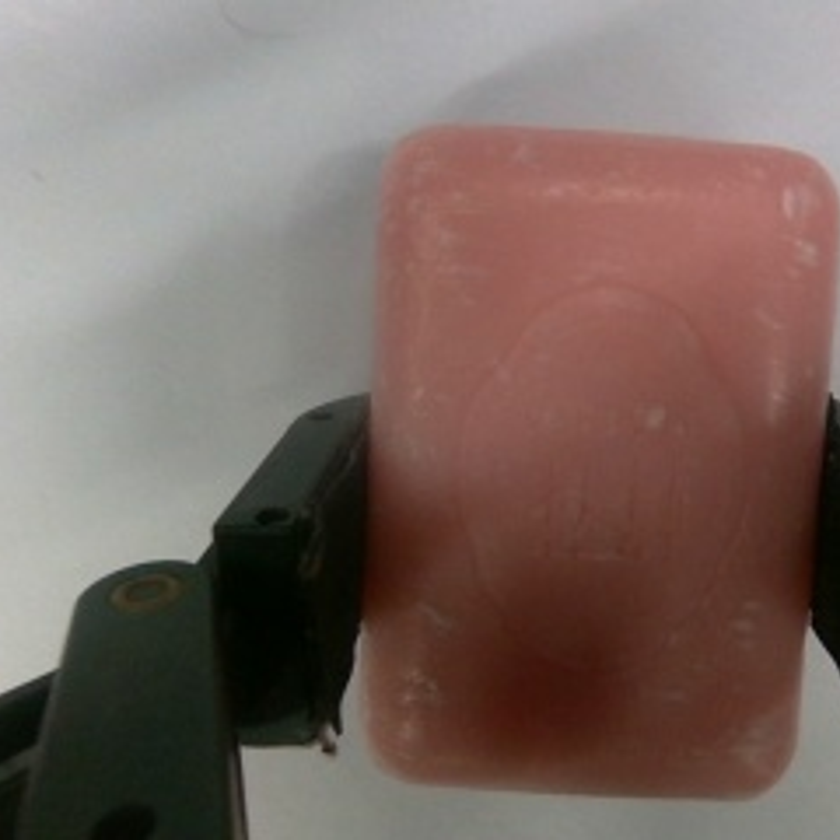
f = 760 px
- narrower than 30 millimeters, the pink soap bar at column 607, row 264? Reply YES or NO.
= NO
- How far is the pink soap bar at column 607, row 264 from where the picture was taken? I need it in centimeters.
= 7.1
